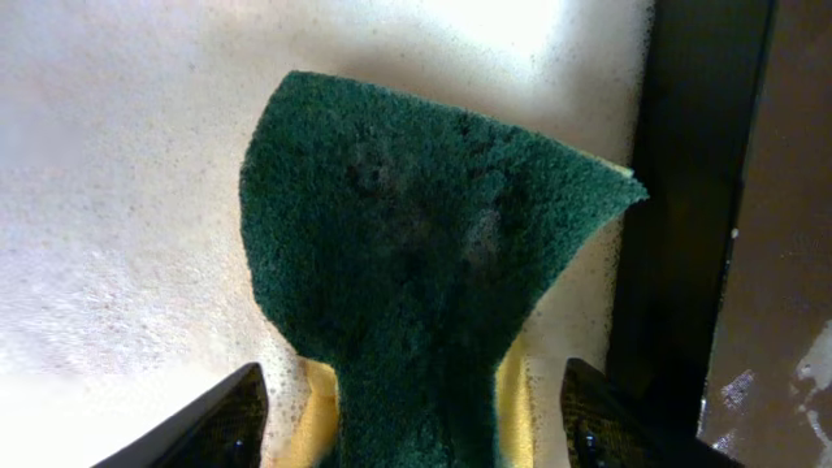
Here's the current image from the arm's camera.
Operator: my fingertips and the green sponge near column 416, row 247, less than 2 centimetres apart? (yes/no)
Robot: no
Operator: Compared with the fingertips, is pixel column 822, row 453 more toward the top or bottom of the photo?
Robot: bottom
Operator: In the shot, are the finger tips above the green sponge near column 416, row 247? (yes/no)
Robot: no
